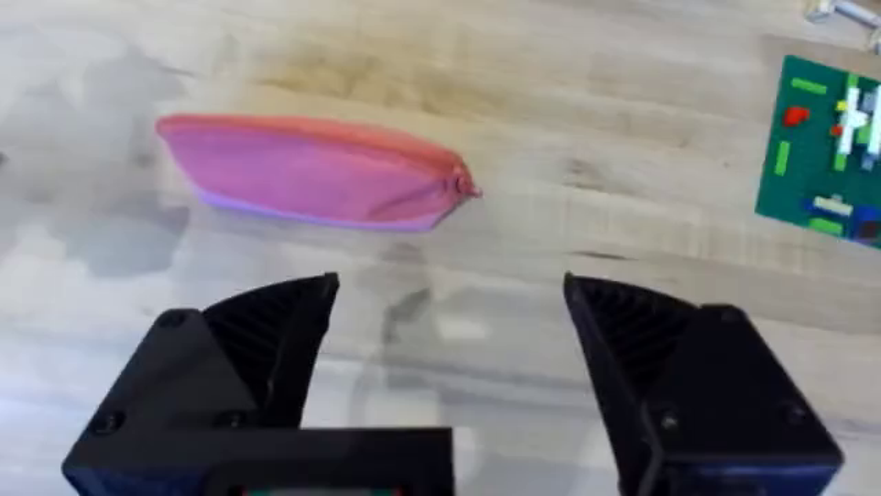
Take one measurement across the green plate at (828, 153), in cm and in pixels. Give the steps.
Actual span ≈ 15.8 cm
Edge pixels: (816, 230), (847, 71)
Span in pixels = √((847 − 816)² + (230 − 71)²) = 162 px
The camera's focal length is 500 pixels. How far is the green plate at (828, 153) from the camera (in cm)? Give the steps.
Depth = focal length × actual span / span in pixels = 500 × 15.8 / 162 = 48.8 cm
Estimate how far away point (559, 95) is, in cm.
46.2
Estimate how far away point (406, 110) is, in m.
0.452
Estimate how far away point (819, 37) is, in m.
0.484
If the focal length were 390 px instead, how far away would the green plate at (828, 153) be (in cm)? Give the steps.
Depth = focal length × actual span / span in pixels = 390 × 15.8 / 162 = 38.0 cm
